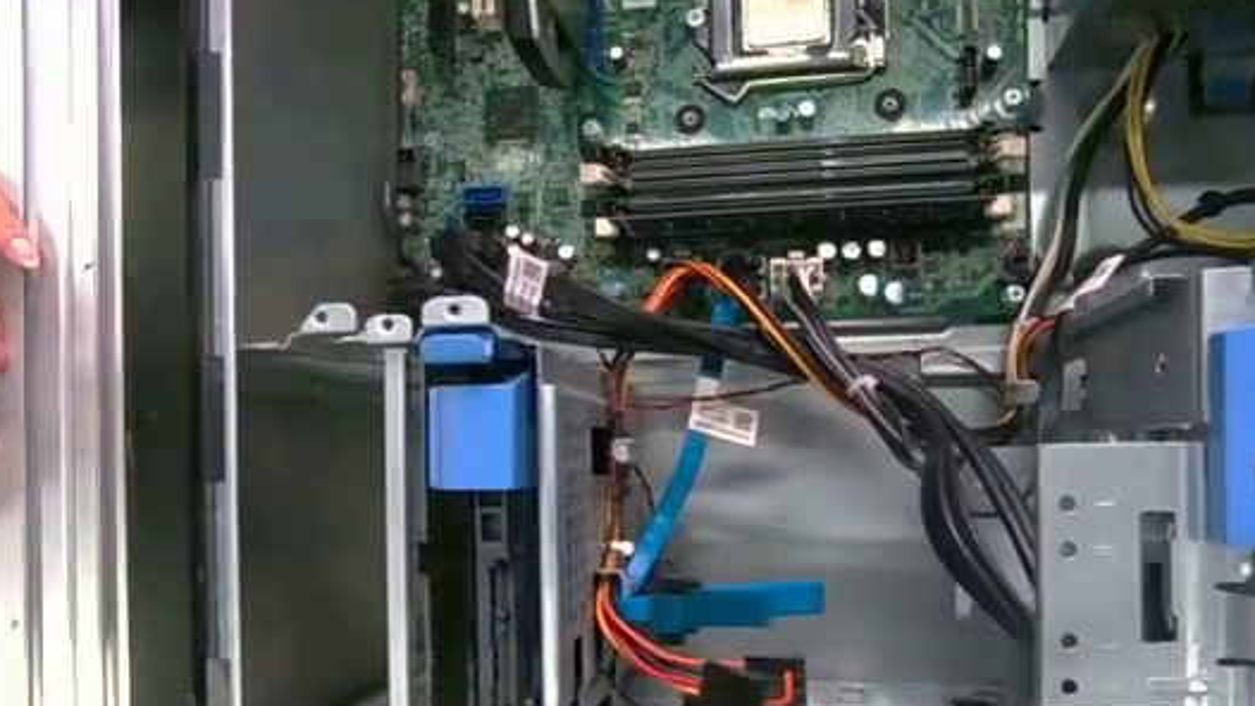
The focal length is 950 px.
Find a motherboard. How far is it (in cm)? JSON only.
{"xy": [759, 77], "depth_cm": 35.9}
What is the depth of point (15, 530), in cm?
44.2
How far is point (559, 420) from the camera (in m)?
0.250
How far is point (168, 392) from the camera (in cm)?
23.3
